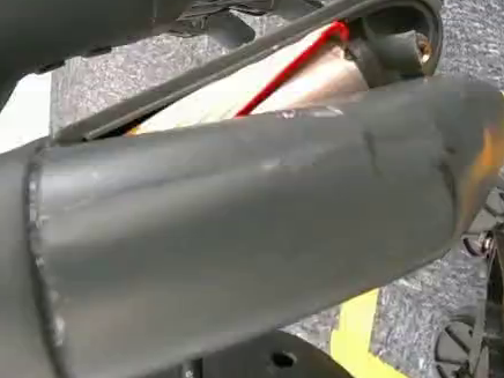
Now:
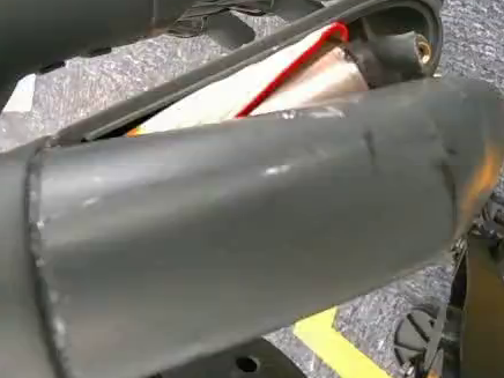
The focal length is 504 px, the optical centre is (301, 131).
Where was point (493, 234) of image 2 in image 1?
out of view
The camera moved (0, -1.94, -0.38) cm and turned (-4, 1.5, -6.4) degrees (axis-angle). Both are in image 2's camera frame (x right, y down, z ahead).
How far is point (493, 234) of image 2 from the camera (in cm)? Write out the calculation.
In image 1: out of view, so can't triangulate
Depth by eye ≈ 57.7 cm
